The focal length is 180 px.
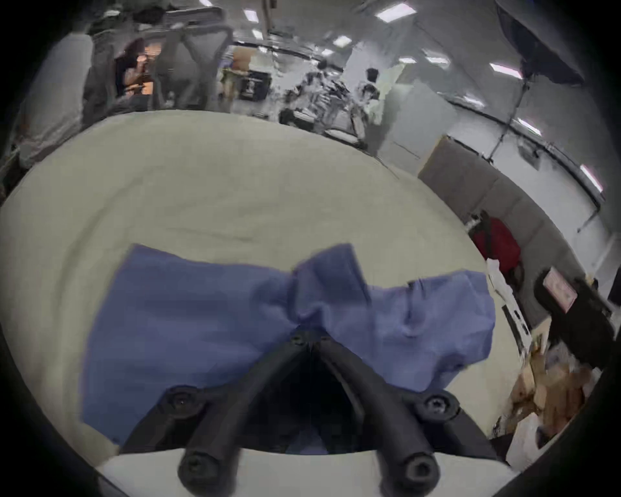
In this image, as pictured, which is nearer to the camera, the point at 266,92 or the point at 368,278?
the point at 368,278

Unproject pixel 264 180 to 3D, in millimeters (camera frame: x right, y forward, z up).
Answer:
(-77, 284, 114)

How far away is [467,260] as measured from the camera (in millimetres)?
398

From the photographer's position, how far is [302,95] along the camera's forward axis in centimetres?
256.8

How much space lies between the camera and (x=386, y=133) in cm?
244.2

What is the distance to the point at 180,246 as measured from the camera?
148 millimetres

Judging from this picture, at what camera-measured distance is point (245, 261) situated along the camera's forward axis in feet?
0.541

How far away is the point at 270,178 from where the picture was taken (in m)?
0.293

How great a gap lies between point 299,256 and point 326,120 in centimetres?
378.4

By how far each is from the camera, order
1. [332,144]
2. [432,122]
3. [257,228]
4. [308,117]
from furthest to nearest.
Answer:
1. [308,117]
2. [432,122]
3. [332,144]
4. [257,228]

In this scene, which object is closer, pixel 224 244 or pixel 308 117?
pixel 224 244

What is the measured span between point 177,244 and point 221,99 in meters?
1.186

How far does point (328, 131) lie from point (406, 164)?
1462 mm

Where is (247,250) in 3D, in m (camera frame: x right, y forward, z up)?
(-0.063, 0.175, -0.001)

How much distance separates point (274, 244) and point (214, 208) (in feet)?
0.291

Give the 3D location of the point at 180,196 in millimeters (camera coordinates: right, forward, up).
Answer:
(-167, 192, 68)

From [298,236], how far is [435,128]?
351.3cm

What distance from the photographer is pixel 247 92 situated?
4.457 meters

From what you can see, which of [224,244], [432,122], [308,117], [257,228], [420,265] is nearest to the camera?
[224,244]

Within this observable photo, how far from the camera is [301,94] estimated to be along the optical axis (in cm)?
256.1

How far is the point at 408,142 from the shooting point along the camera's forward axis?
8.013 feet

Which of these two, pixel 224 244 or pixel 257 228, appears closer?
pixel 224 244

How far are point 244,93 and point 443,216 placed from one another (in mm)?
6964
